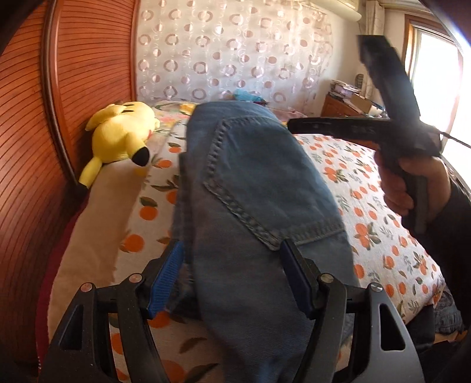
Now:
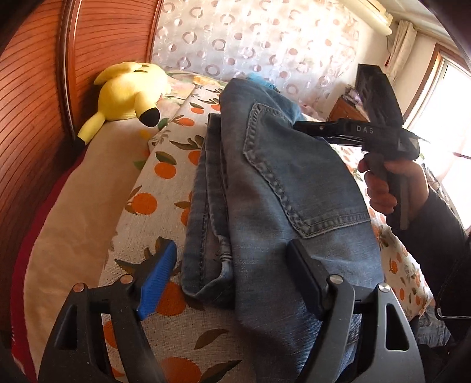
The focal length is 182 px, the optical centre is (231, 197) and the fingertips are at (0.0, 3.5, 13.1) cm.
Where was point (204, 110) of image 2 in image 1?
[181, 148]
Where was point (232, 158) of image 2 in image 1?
[195, 189]
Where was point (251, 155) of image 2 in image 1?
[210, 183]
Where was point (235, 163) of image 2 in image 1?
[198, 193]
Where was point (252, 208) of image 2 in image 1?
[213, 232]
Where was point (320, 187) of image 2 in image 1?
[285, 201]
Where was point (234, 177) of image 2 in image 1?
[197, 207]
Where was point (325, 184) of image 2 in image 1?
[291, 198]
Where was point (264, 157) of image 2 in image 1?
[222, 182]
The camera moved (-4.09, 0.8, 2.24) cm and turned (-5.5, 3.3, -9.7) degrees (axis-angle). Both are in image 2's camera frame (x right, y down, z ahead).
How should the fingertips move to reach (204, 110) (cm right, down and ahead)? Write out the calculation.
In image 1: (181, 148)
Lens distortion: small
Without the rotation = (181, 148) rotated by (5.5, -3.3, 9.7) degrees = (179, 119)
Shift in x = 179 - 204 = -25 px
Pixels from centre = 179 - 231 = -52 px
Depth = (focal length * move right - pixels from centre * move ahead) / shift = (182 * (-4.09) - (-52) * 2.24) / (-25) = (-744.38 - (-116.48)) / (-25) = -627.9 / (-25) = 25.1 cm
Right of the camera: about -4.0 cm
Down from the camera: about -13.2 cm
Offset = (right, down, depth) - fingertips = (-4.0, -13.2, 25.1) - (0.0, 3.5, 13.1) = (-4.0, -16.7, 12.0) cm
Between the fingers? no
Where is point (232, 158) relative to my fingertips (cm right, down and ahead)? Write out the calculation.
In image 1: (195, 189)
Lens distortion: small
Without the rotation = (195, 189) rotated by (5.5, -3.3, 9.7) degrees = (187, 164)
Shift in x = 187 - 232 = -45 px
Pixels from centre = 187 - 231 = -44 px
Depth = (focal length * move right - pixels from centre * move ahead) / shift = (182 * (-4.09) - (-44) * 2.24) / (-45) = (-744.38 - (-98.56)) / (-45) = -645.82 / (-45) = 14.4 cm
Right of the camera = (x - centre x) * depth / focal length = (232 - 231) * 14.4 / 182 = 0.1 cm
Down from the camera = (y - centre y) * depth / focal length = (158 - 197) * 14.4 / 182 = -3.1 cm
Offset = (right, down, depth) - fingertips = (0.1, -3.1, 14.4) - (0.0, 3.5, 13.1) = (0.1, -6.6, 1.3) cm
Between the fingers? no
